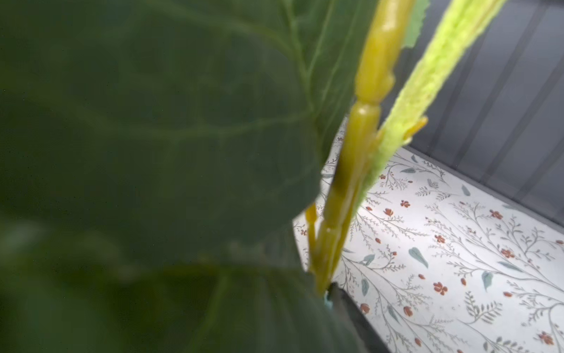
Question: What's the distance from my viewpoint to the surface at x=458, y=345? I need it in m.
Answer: About 0.287 metres.

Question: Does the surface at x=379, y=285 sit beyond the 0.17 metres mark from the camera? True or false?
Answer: True

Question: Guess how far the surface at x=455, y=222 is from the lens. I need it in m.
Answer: Approximately 0.409 metres.

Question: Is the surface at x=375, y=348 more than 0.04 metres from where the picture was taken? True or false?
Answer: True

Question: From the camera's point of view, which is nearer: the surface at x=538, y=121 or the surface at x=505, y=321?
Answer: The surface at x=505, y=321 is closer.

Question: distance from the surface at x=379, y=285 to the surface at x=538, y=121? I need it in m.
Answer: My estimate is 0.371 metres.

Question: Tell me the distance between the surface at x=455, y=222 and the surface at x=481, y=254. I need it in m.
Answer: 0.056 metres or so.

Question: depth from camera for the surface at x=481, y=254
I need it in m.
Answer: About 0.367 metres from the camera.

